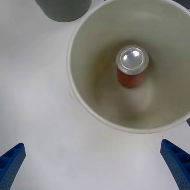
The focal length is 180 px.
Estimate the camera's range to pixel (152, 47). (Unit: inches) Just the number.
14.3
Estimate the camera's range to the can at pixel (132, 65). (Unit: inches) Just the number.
14.5
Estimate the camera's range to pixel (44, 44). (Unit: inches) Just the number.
20.9
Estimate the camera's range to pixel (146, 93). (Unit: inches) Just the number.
18.0
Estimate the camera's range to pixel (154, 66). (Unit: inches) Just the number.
16.0
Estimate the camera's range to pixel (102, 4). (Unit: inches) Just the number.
10.6
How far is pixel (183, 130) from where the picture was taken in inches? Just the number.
17.7
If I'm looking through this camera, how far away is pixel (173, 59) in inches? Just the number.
13.3
